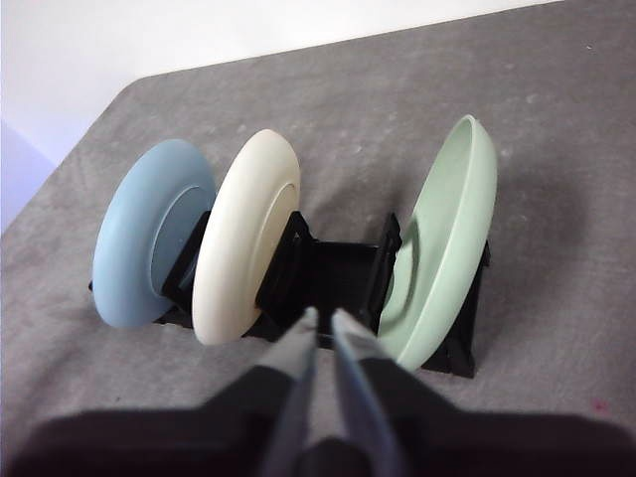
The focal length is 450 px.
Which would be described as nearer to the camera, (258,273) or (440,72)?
(258,273)

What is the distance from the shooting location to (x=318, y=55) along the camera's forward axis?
2.477ft

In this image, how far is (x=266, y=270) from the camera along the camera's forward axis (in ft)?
1.326

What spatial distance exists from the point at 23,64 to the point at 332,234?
3.317 feet

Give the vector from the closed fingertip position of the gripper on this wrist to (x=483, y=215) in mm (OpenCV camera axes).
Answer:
(90, -38, 121)

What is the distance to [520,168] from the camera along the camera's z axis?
0.460 m

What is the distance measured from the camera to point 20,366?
57.7cm

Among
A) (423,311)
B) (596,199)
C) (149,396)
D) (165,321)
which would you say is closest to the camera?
(423,311)

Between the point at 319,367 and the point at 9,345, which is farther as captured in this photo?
the point at 9,345

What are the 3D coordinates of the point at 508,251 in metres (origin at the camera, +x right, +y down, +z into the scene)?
(0.167, 0.014, 0.412)

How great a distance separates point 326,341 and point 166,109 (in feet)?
2.741

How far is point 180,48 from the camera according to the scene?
0.885 m

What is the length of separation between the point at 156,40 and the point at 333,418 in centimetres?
81.4

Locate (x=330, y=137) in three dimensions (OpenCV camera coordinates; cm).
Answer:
(0.6, -13.6, 61.2)

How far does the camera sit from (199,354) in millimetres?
477

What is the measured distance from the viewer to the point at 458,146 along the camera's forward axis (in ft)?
1.121

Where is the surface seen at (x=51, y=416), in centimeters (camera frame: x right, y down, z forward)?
(-30.9, 20.3, 50.5)

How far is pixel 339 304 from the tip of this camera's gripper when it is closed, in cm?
31.6

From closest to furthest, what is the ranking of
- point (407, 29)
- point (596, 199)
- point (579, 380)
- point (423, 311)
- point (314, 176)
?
1. point (423, 311)
2. point (579, 380)
3. point (596, 199)
4. point (314, 176)
5. point (407, 29)

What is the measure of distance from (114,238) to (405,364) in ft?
0.837

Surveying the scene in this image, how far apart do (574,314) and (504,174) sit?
0.165 metres

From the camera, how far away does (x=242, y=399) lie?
8.1 cm

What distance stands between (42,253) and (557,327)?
73.1 centimetres

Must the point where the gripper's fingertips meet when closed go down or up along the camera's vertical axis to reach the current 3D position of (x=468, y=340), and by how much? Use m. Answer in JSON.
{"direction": "down", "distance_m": 0.055}

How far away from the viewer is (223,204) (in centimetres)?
31.6

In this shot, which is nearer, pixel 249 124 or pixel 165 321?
pixel 165 321

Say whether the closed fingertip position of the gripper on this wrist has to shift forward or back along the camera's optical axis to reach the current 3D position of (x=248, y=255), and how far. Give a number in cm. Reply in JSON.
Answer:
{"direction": "forward", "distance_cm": 20.2}
